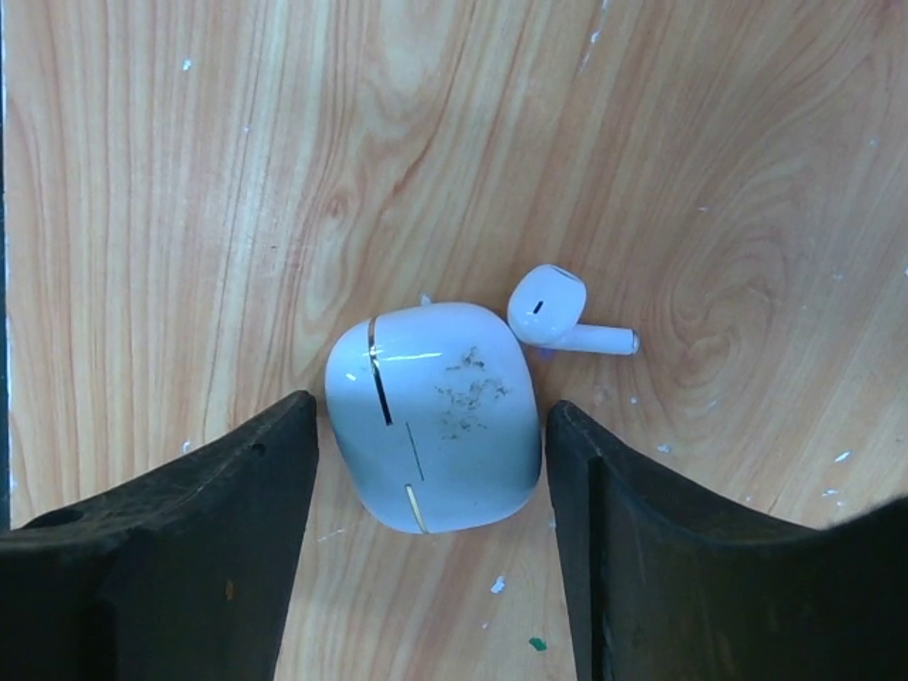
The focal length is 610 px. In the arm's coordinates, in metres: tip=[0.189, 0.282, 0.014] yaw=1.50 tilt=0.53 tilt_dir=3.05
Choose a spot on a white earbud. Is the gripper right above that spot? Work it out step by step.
White earbud: at (545, 308)
Spot straight below the gripper: (429, 410)
Gap right in the image ≈ 0.026 m
Gap up in the image ≈ 0.028 m
Image right, in the arm's axes = (cos(yaw), sin(yaw)) = (cos(1.50), sin(1.50)) = (0.071, 0.997)
Image up, in the arm's axes = (-sin(yaw), cos(yaw)) = (-0.997, 0.071)
Move = gap right × image right + gap up × image up = 0.026 × (0.071, 0.997) + 0.028 × (-0.997, 0.071) = (-0.026, 0.028) m
Goal = tip + move = (0.189, 0.282) + (-0.026, 0.028) = (0.163, 0.310) m
Length of the move = √((-0.026)² + 0.028²) = 0.038 m
Lined up (within 0.02 m)? 0.038 ≥ 0.02, so no
